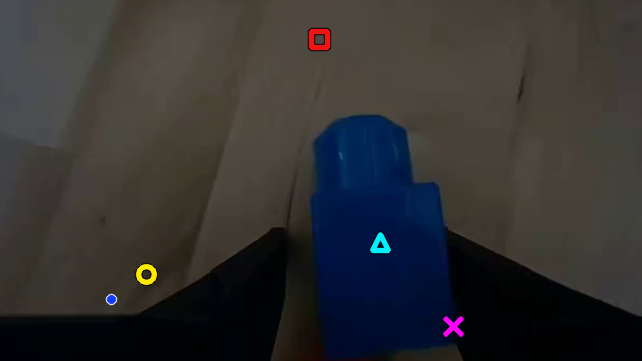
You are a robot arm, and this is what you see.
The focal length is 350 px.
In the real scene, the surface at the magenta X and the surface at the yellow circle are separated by 4 in, point to point.
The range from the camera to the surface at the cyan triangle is 3 in.
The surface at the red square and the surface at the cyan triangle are 3 in apart.
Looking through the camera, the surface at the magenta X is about 3 in away.
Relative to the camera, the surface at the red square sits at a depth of 5 in.
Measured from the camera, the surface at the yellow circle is 4 in away.
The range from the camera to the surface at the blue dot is 4 in.
